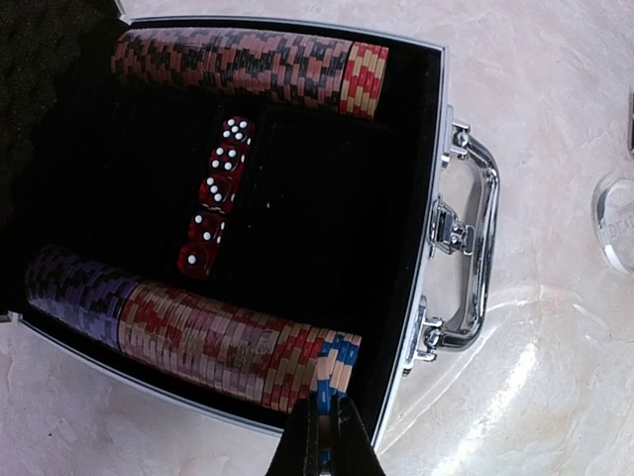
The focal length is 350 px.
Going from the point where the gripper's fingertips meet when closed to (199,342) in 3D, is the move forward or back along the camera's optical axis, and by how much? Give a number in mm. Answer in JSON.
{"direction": "forward", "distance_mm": 34}

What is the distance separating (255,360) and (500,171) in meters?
0.163

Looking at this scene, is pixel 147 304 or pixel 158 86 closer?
pixel 147 304

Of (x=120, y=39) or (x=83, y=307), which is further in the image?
(x=120, y=39)

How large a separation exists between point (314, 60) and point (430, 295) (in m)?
0.127

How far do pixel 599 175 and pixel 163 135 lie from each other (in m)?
0.271

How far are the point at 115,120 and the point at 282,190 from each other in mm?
113

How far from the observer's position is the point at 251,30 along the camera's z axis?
0.157 metres

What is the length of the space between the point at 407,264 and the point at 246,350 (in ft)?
0.239

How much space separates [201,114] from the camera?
0.176 m

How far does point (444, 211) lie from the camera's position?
0.147 m

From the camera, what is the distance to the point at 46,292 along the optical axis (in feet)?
0.441

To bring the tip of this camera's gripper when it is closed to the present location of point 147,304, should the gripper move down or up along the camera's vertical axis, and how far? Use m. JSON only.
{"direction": "up", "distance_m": 0.023}

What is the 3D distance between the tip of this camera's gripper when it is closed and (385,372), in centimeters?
4.7

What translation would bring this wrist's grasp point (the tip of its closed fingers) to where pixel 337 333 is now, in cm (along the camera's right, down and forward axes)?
(0.6, -1.2, 4.4)

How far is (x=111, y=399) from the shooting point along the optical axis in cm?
16.6

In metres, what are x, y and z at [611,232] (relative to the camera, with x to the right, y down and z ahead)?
(0.185, -0.004, 0.166)

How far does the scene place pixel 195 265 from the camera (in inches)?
6.21

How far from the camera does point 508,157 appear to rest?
0.181m

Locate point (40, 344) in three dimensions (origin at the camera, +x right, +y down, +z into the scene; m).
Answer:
(-0.185, 0.070, 0.174)

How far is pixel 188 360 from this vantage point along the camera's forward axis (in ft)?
0.417

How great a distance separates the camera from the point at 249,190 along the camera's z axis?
0.562 ft

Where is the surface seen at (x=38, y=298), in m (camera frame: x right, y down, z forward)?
(-0.142, 0.030, 0.136)

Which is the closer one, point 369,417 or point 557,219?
point 369,417

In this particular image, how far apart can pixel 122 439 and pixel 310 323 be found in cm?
14.0
